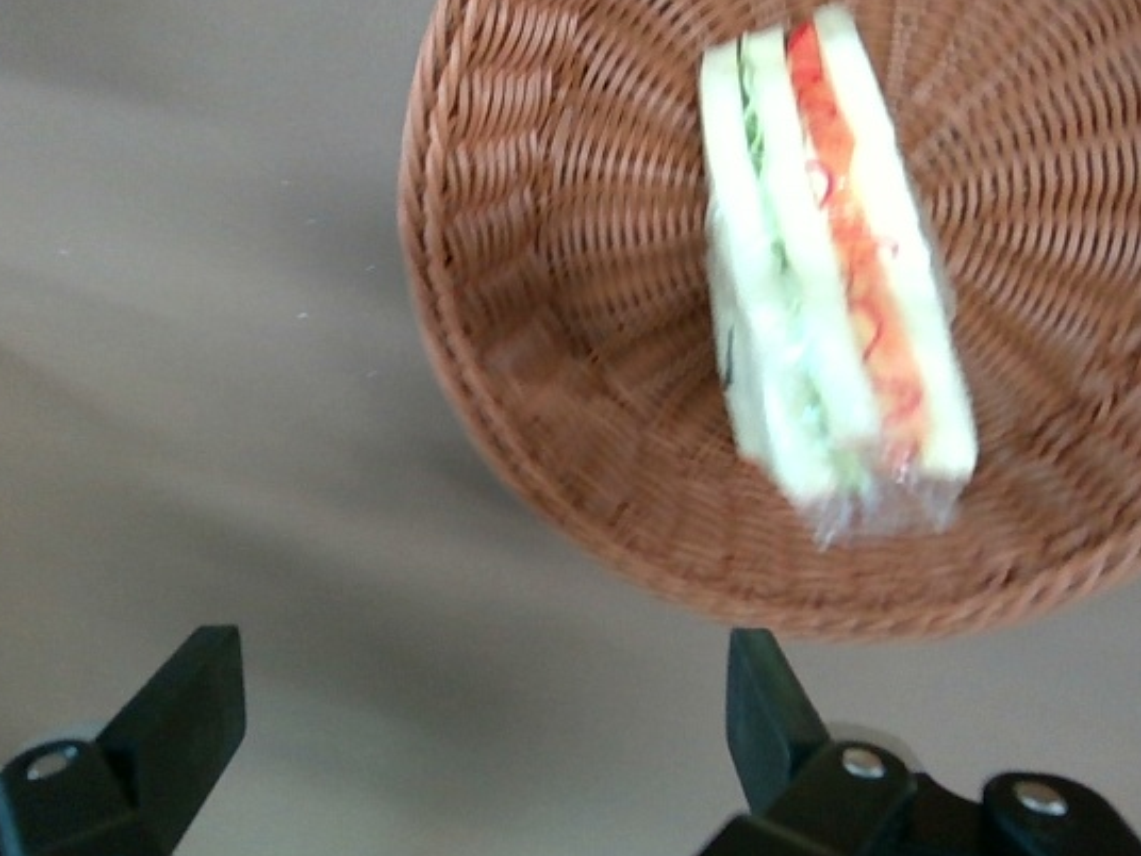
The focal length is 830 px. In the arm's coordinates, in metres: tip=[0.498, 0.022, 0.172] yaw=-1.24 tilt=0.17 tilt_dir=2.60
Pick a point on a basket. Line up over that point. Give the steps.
Basket: at (548, 282)
Where the gripper would land: (568, 411)
Error right in the picture ≈ -0.009 m
Error up in the picture ≈ 0.044 m
Picture right, in the arm's axes = (cos(yaw), sin(yaw)) = (cos(-1.24), sin(-1.24)) = (0.325, -0.946)
Picture up, in the arm's axes = (-sin(yaw), cos(yaw)) = (0.946, 0.325)
Move = error right · picture right + error up · picture up = -0.009 · (0.325, -0.946) + 0.044 · (0.946, 0.325) = (0.039, 0.023) m
New position = tip + move = (0.498, 0.022) + (0.039, 0.023) = (0.537, 0.045) m
Distance to move = √(0.039² + 0.023²) = 0.045 m
Lined up already (within 0.02 m)? 0.045 ≥ 0.02, so no
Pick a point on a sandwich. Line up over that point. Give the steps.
Sandwich: at (835, 282)
Where the gripper would land: (568, 411)
Error right in the picture ≈ 0.076 m
Error up in the picture ≈ 0.059 m
Picture right, in the arm's axes = (cos(yaw), sin(yaw)) = (cos(-1.24), sin(-1.24)) = (0.325, -0.946)
Picture up, in the arm's axes = (-sin(yaw), cos(yaw)) = (0.946, 0.325)
Move = error right · picture right + error up · picture up = 0.076 · (0.325, -0.946) + 0.059 · (0.946, 0.325) = (0.081, -0.053) m
New position = tip + move = (0.498, 0.022) + (0.081, -0.053) = (0.579, -0.031) m
Distance to move = √(0.081² + (-0.053)²) = 0.097 m
Lined up already (within 0.02 m)? 0.097 ≥ 0.02, so no
